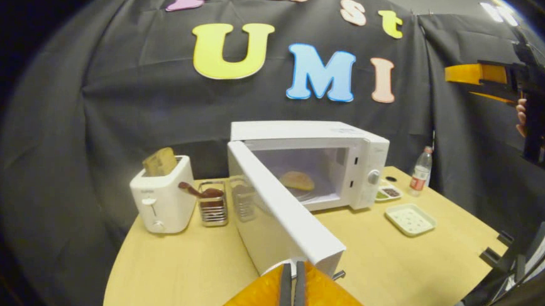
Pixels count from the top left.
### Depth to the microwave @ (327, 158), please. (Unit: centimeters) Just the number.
67.1

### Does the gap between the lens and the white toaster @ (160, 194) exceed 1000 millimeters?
No

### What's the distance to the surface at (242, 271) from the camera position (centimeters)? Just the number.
36.5

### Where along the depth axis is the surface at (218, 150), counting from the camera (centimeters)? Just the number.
81.8

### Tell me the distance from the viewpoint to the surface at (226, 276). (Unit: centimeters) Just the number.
34.4

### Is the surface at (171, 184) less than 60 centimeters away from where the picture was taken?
Yes

